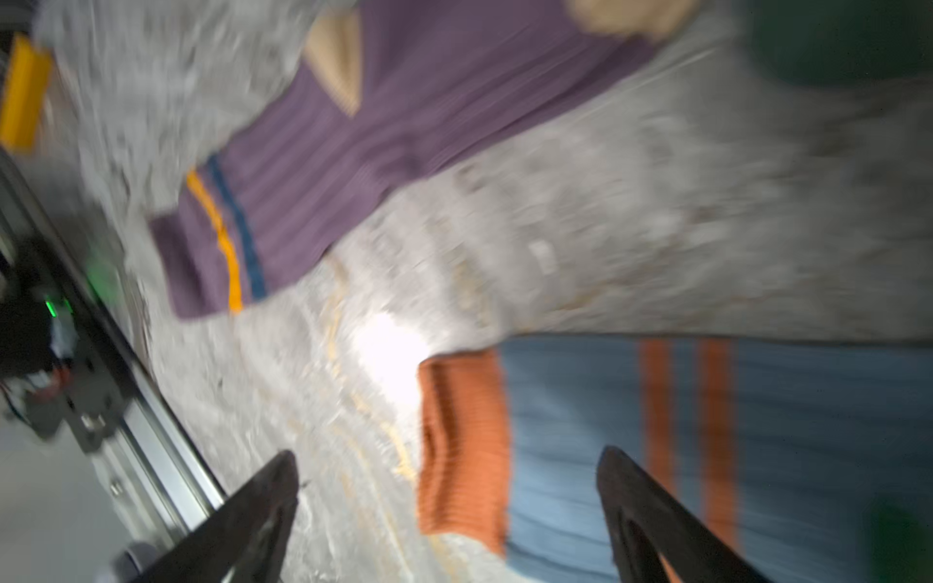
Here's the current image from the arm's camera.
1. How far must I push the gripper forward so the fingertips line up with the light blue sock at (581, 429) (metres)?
0.039 metres ahead.
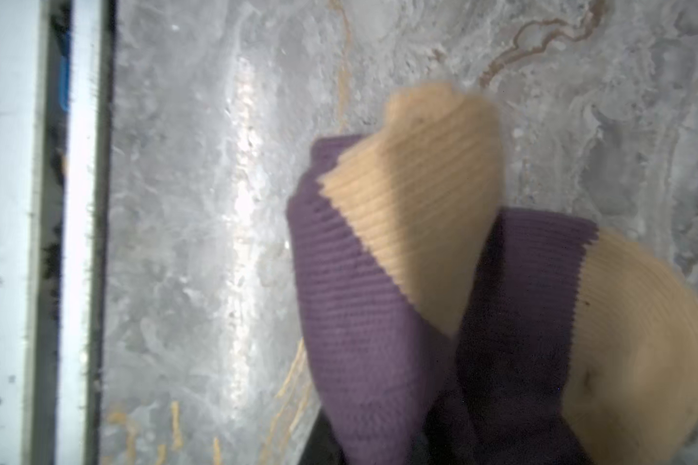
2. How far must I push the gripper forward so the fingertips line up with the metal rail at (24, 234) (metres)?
0.031 metres ahead.
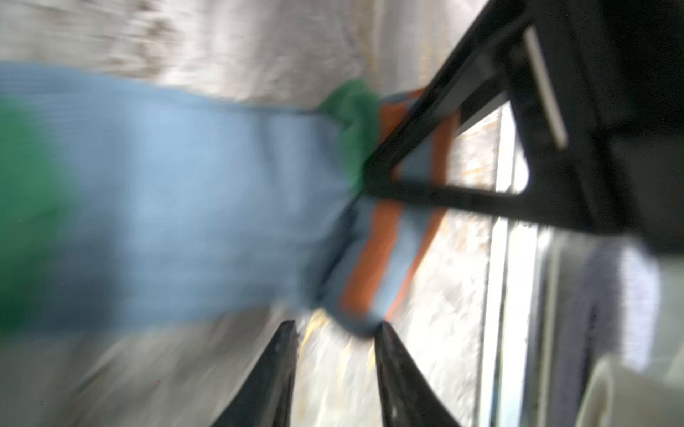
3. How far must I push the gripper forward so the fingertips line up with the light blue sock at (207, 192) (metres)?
0.037 metres ahead.
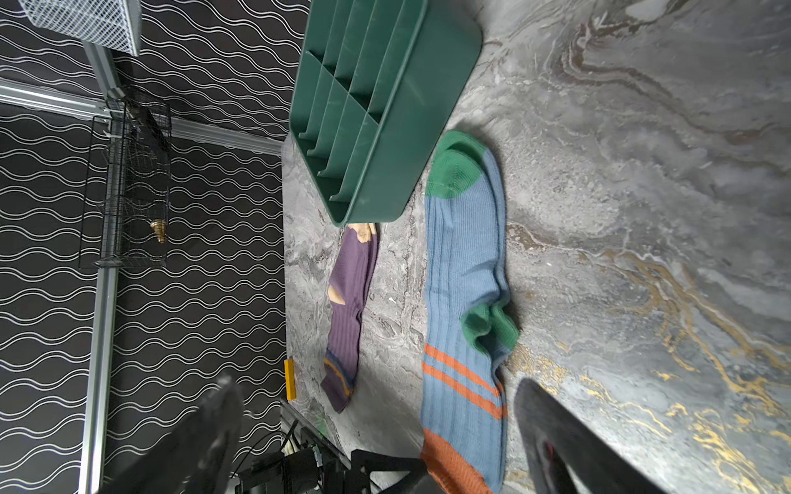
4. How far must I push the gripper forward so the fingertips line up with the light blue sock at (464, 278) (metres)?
0.160 metres ahead.
